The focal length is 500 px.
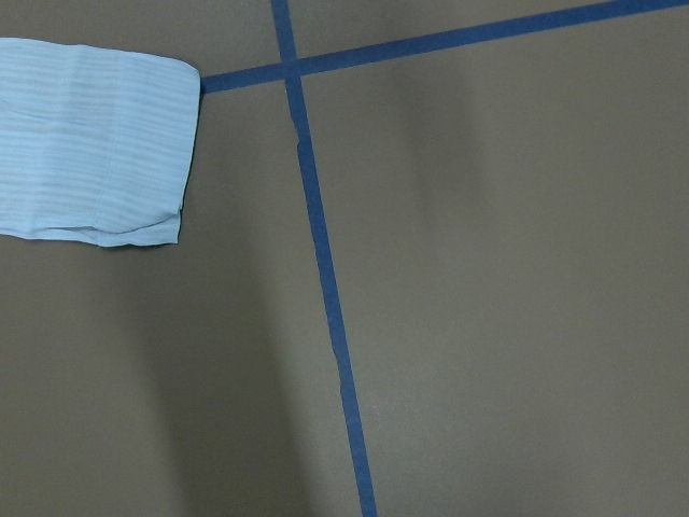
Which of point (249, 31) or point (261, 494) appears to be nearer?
point (249, 31)

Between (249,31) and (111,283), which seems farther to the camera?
(111,283)

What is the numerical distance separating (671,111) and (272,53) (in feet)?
0.815

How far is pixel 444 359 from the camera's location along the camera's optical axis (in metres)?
0.326

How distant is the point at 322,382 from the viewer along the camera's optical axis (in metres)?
0.329

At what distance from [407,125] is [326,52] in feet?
0.218

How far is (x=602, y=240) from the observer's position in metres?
0.317

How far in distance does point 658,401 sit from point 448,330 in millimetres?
148

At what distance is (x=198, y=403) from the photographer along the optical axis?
331 mm

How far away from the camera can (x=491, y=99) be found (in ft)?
1.008

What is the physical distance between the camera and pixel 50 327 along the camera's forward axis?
12.87 inches

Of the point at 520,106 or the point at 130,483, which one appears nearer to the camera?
the point at 520,106

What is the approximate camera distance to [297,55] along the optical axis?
305 mm

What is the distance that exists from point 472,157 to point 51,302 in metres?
0.287

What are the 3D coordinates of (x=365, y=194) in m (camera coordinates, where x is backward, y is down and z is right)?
(-0.315, -0.040, 0.012)

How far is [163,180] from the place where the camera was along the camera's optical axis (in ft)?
1.019

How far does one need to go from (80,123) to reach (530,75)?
0.280m

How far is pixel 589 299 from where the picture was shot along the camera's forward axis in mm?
321

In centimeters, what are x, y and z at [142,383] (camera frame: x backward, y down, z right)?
(-33.0, 8.4, -13.5)

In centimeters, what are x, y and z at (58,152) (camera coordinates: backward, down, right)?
(-31.2, -6.6, -18.1)
